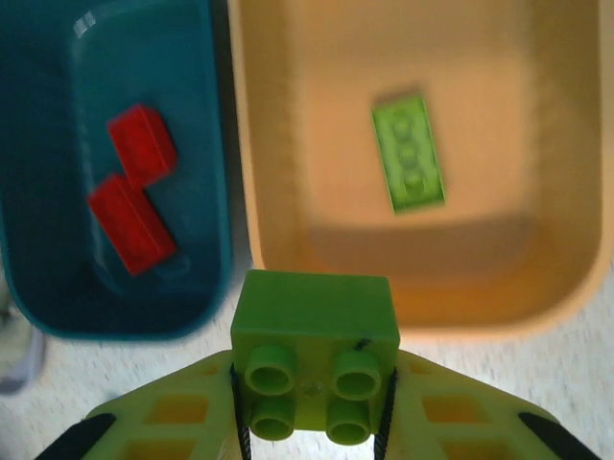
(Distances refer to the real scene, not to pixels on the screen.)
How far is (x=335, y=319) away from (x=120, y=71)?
0.283 m

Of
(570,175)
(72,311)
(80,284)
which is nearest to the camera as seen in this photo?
(570,175)

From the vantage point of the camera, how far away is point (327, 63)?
0.776 ft

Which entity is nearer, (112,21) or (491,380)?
(491,380)

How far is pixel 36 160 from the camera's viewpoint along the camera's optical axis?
0.846 ft

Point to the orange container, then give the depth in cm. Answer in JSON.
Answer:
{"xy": [288, 125], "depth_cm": 23.7}

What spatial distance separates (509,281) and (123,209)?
25.1cm

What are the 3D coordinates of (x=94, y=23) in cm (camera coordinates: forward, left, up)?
(27.5, 15.8, 15.6)

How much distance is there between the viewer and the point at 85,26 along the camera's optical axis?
0.275 metres

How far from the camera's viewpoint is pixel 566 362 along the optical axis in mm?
221

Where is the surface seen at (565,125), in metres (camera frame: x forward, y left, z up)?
(0.178, -0.123, 0.052)

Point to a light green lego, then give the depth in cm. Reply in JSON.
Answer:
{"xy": [315, 326], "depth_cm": 7.3}

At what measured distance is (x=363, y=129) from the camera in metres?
0.235

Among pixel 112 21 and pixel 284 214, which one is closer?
pixel 284 214

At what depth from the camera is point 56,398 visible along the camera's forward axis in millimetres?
325

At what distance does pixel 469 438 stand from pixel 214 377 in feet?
0.157

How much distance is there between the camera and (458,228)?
22.7 centimetres

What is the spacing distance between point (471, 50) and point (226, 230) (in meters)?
0.174

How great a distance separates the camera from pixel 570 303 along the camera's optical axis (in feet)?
0.522
